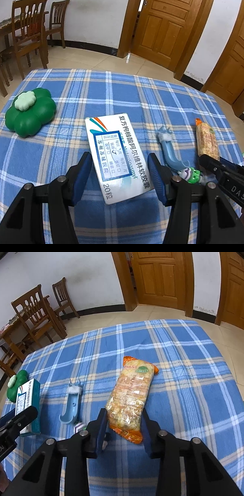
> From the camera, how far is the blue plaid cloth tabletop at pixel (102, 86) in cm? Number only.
24.3
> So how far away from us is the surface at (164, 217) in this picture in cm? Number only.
11.4
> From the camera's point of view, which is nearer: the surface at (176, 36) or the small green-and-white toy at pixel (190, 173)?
small green-and-white toy at pixel (190, 173)
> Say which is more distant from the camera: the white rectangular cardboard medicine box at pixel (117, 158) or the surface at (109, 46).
surface at (109, 46)
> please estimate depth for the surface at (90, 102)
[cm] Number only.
21.0
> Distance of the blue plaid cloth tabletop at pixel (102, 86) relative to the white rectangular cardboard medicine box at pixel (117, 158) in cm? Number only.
17.2
